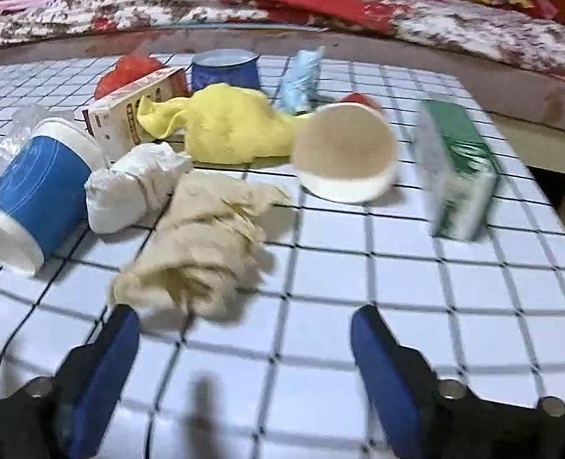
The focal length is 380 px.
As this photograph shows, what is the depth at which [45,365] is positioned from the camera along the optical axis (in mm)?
154

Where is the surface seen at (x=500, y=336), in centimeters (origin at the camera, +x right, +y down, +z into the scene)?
(11.8, 5.8, 17.6)

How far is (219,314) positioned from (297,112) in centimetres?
23.6

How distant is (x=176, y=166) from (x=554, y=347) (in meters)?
0.262

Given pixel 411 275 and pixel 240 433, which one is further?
pixel 411 275

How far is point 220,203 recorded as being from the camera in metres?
0.199

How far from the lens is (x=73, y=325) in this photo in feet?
0.572

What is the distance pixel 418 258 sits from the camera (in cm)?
22.2

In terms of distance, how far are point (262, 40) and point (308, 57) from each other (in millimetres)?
266

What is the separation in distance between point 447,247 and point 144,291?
183mm

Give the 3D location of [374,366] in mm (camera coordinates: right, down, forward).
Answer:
(25, 36, 95)

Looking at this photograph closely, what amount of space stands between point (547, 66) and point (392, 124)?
47.6 cm

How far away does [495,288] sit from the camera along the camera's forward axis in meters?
0.203

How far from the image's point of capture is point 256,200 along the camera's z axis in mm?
224

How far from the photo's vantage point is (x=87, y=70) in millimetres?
504

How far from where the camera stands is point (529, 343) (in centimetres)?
17.1

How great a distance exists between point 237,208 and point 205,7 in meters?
0.526

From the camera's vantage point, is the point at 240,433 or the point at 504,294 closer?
the point at 240,433

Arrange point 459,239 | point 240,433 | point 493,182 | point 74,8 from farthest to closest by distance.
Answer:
point 74,8 → point 459,239 → point 493,182 → point 240,433

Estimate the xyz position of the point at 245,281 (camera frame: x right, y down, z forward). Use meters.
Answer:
(-0.020, 0.028, 0.207)

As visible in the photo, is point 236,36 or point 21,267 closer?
point 21,267

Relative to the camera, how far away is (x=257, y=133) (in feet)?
0.919

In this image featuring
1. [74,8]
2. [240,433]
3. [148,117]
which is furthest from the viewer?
[74,8]
